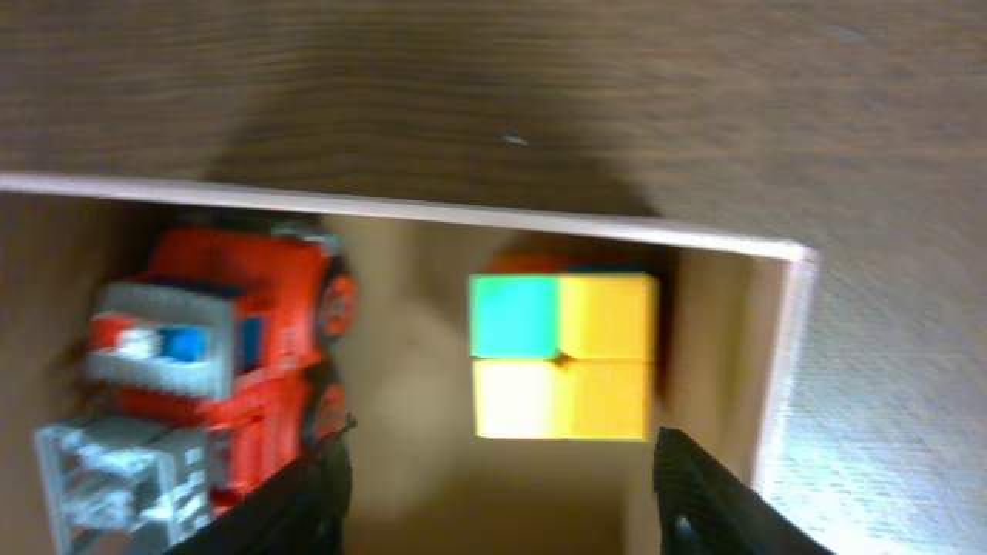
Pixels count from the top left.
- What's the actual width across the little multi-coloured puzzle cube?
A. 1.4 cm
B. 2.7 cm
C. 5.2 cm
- C. 5.2 cm
